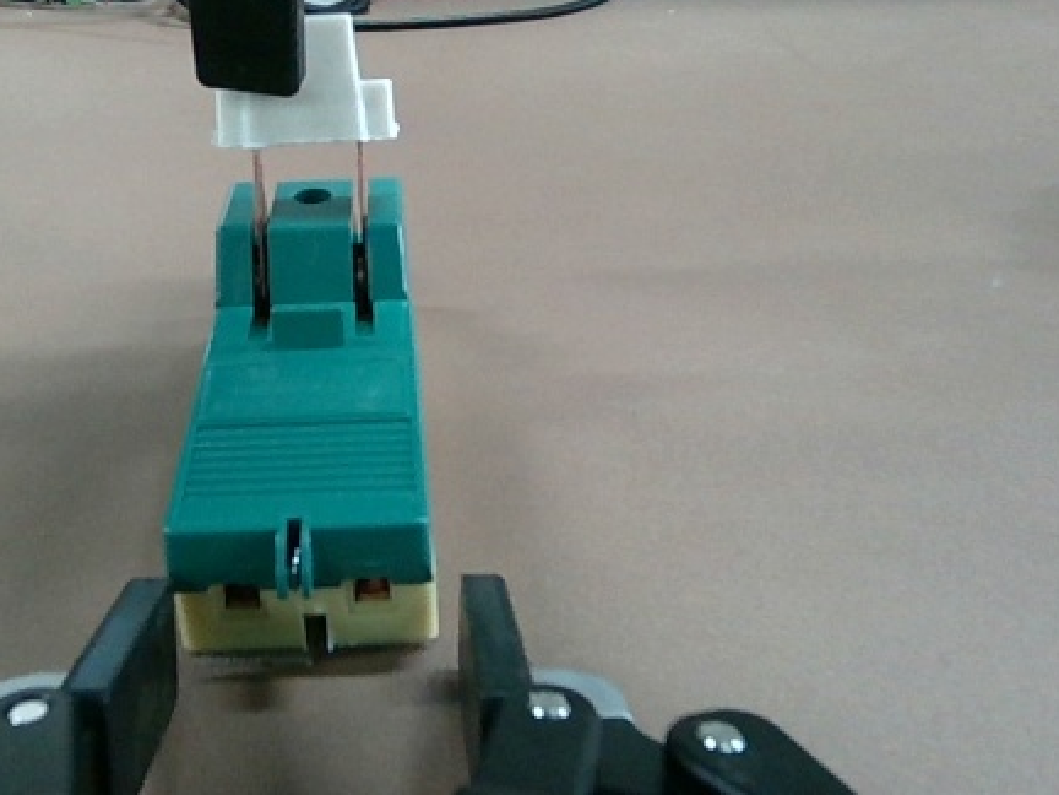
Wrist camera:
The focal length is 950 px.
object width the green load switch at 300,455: 4.3 centimeters
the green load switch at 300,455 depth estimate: 16.5 centimeters
